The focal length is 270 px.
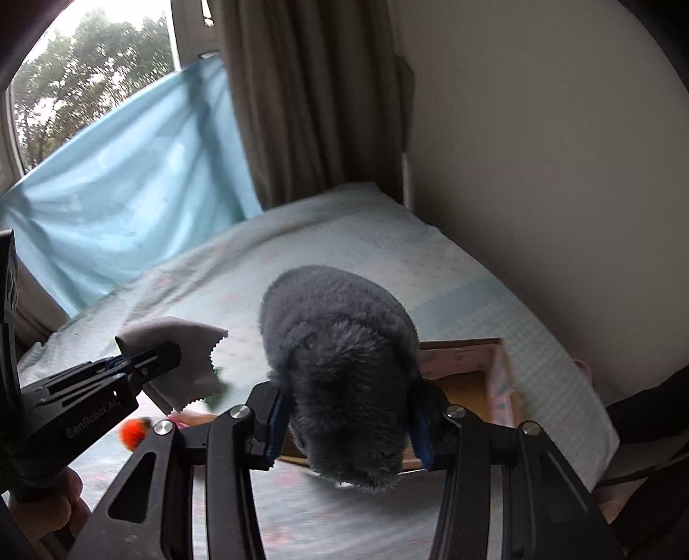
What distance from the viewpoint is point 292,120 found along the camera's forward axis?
2.180ft

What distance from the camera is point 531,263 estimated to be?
1.802ft

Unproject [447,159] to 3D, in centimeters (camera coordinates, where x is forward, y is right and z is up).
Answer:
(68.8, 31.6, 41.0)

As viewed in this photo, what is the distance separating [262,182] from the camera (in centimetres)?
79.2

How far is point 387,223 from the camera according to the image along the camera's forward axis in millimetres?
711

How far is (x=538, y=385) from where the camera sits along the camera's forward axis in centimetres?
35.3

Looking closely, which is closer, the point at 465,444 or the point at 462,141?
the point at 465,444

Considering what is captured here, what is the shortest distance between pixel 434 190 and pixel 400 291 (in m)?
0.471

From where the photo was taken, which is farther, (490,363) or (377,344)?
(490,363)

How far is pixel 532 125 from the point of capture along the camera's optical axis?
374mm

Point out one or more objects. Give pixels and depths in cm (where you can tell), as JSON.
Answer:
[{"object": "fluffy dark grey sock", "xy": [340, 371], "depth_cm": 8.7}, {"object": "cloth", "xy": [181, 358]}]

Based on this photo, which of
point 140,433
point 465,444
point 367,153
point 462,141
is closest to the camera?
point 465,444

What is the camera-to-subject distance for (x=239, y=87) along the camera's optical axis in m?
0.549

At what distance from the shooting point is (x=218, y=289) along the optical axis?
24.26 inches

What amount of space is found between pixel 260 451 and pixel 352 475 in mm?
50

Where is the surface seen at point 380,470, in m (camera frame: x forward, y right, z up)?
(0.090, 0.015, -0.072)

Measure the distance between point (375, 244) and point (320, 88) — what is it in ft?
1.776

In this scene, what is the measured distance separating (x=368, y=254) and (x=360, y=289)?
1.762ft
